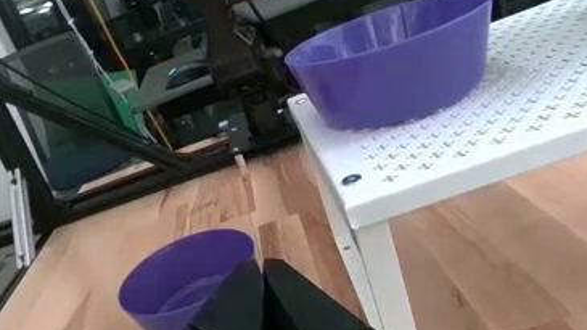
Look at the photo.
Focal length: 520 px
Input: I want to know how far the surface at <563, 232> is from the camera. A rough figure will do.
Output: 40 centimeters
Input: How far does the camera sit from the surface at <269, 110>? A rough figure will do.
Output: 76 centimeters
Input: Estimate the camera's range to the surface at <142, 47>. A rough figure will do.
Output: 320 centimeters
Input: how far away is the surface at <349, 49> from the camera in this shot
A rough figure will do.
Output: 37 centimeters
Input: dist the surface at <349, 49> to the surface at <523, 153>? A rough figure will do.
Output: 16 centimeters
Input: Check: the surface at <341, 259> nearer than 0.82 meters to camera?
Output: yes
